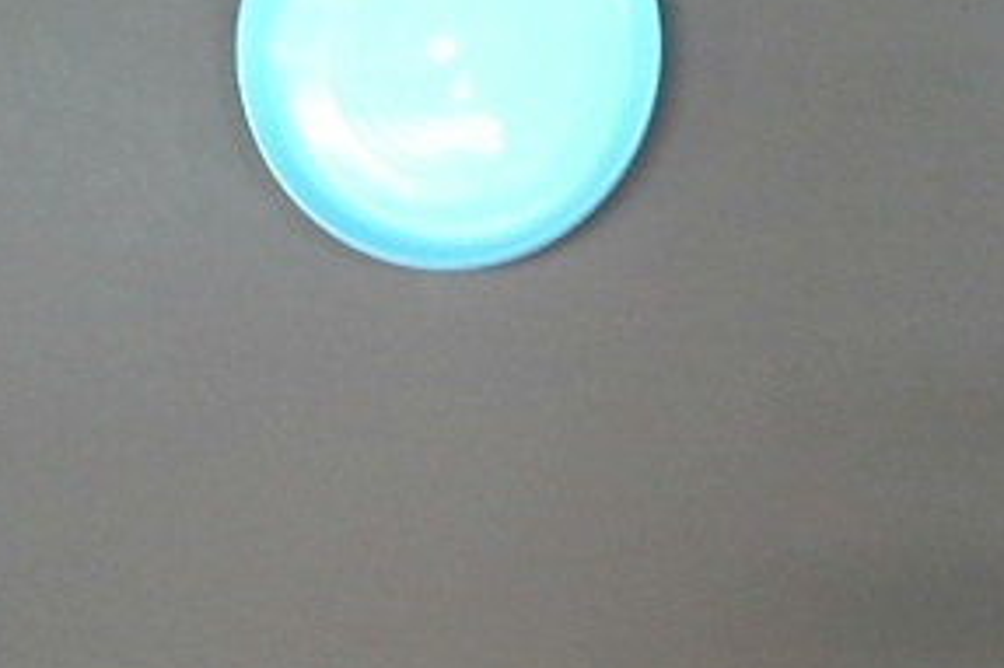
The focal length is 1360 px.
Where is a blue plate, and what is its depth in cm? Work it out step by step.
Position in the image: (449, 33)
Edges: (239, 47), (659, 47)
Span in the image = 659 − 239 = 420 px
True span ≈ 18.4 cm
Depth = focal length × true span ÷ span in the image = 1360 × 18.4 ÷ 420 = 59.6 cm
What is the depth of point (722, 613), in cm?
62.3
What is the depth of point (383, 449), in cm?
63.3
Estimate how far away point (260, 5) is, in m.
0.595
